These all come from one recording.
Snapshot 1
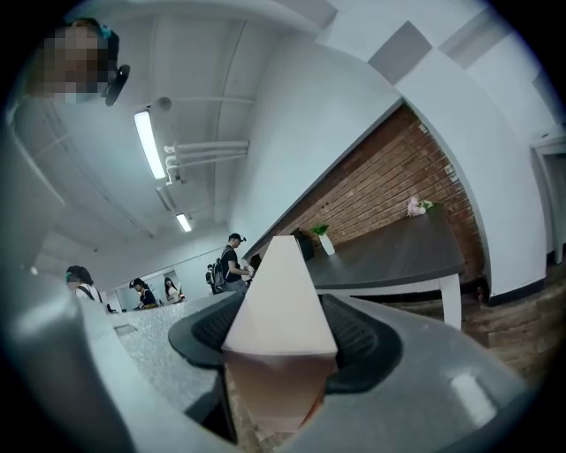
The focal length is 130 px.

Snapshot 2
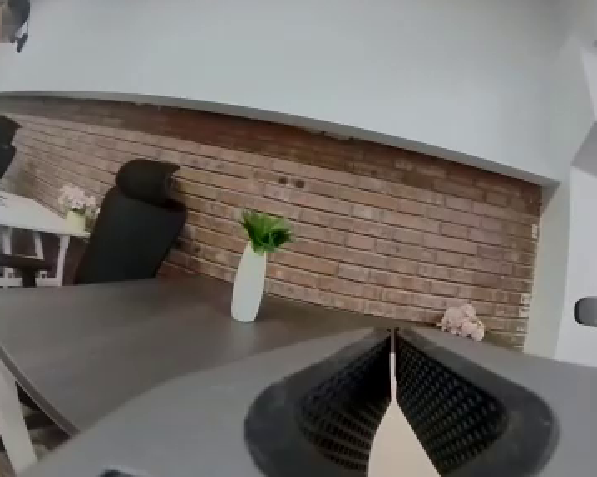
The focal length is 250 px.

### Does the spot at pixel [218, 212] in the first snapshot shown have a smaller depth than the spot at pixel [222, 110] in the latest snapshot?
no

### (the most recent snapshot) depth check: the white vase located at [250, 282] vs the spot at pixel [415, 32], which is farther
the spot at pixel [415, 32]

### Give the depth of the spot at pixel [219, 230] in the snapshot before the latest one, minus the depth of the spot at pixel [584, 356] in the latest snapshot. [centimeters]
476 centimetres

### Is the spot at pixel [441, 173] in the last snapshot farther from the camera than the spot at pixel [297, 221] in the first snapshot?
no

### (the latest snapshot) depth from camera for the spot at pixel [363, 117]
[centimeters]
86 centimetres

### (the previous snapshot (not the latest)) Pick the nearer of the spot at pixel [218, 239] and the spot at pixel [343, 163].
the spot at pixel [343, 163]

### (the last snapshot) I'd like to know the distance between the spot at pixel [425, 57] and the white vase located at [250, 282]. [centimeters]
110 centimetres

